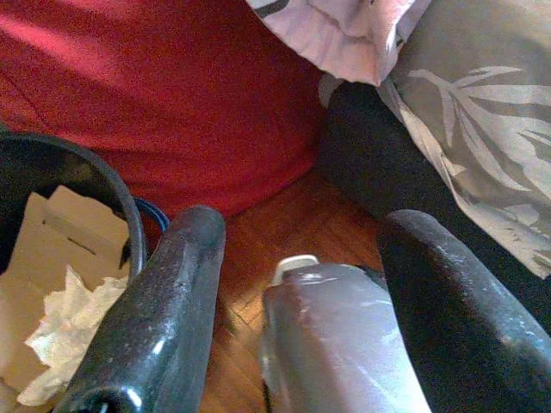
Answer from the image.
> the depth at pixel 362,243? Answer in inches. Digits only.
22.9
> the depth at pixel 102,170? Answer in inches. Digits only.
12.7
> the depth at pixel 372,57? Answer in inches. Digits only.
12.9
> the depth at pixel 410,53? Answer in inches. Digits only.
13.5
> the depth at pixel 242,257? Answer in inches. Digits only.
22.6
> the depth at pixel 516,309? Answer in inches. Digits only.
2.4
